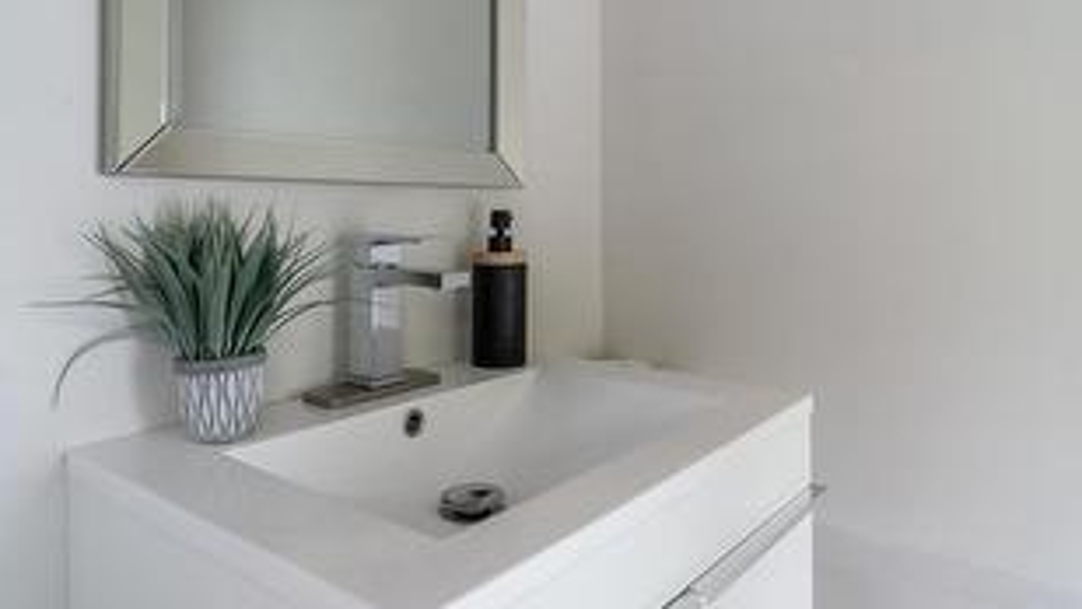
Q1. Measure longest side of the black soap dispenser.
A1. About 6.7 in.

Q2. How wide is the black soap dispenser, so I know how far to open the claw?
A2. 2.2 in wide.

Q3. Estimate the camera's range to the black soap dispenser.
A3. The camera is 36.5 in from the black soap dispenser.

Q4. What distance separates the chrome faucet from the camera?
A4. I'd estimate 32.2 in.

